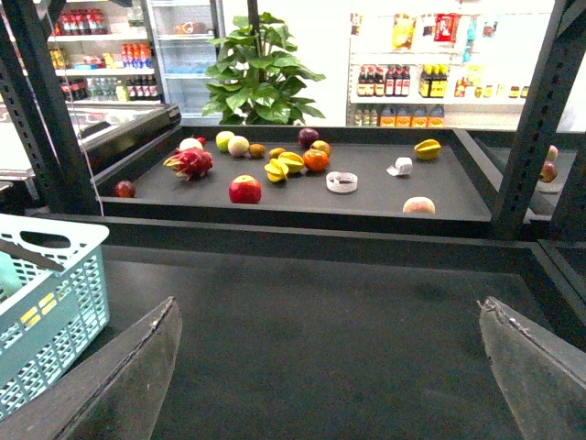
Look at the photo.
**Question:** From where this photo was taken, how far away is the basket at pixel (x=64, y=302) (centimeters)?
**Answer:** 53.3

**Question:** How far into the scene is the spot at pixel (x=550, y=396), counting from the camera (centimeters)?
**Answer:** 7.5

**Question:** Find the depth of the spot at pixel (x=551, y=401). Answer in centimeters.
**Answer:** 7.5

